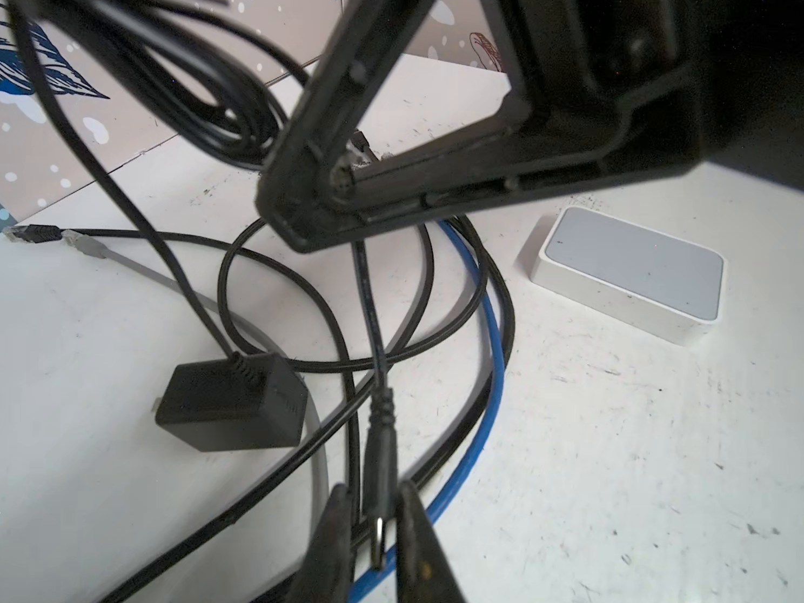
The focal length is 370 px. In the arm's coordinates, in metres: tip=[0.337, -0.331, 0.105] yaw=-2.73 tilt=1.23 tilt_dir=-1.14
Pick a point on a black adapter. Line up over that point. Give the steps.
Black adapter: at (229, 406)
Where the gripper would land: (366, 499)
Error right in the picture ≈ -0.058 m
Error up in the picture ≈ 0.044 m
Picture right, in the arm's axes = (cos(yaw), sin(yaw)) = (cos(-2.73), sin(-2.73)) = (-0.916, -0.400)
Picture up, in the arm's axes = (-sin(yaw), cos(yaw)) = (0.400, -0.916)
Move = error right * picture right + error up * picture up = -0.058 * (-0.916, -0.400) + 0.044 * (0.400, -0.916) = (0.071, -0.017) m
New position = tip + move = (0.337, -0.331) + (0.071, -0.017) = (0.408, -0.348) m
Distance to move = sqrt(0.071^2 + (-0.017)^2) = 0.073 m
Lined up already (within 0.02 m)? 0.073 >= 0.02, so no
